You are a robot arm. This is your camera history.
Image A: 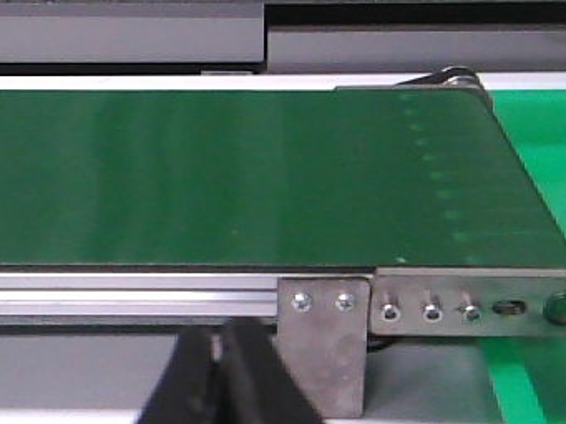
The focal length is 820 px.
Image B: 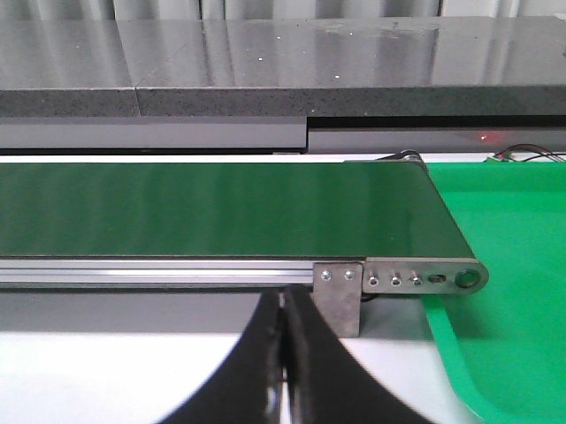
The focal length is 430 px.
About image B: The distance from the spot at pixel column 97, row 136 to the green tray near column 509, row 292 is 0.53 m.
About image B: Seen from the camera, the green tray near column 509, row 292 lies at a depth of 0.36 m.
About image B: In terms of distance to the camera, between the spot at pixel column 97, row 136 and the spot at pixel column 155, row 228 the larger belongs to the spot at pixel column 97, row 136.
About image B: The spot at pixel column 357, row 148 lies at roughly 0.61 m from the camera.
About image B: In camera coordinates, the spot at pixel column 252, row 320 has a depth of 0.09 m.
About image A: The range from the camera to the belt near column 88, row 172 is 0.34 m.
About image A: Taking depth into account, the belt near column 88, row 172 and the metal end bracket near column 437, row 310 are 0.15 m apart.
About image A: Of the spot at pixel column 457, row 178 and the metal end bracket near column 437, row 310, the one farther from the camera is the spot at pixel column 457, row 178.
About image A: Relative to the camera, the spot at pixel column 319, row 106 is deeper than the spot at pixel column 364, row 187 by 0.06 m.
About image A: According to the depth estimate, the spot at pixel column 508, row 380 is 0.31 m from the camera.
